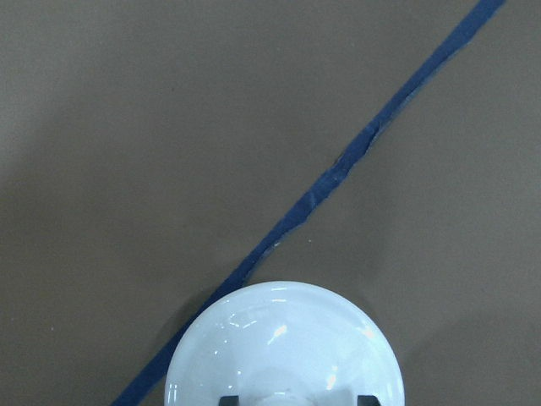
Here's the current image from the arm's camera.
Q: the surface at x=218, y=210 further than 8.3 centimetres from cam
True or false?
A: true
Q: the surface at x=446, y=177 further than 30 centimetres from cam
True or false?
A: false
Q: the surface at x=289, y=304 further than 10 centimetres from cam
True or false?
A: true
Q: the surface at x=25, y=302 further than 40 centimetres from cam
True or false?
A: false
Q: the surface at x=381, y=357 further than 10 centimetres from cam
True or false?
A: true
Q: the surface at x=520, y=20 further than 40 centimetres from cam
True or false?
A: false
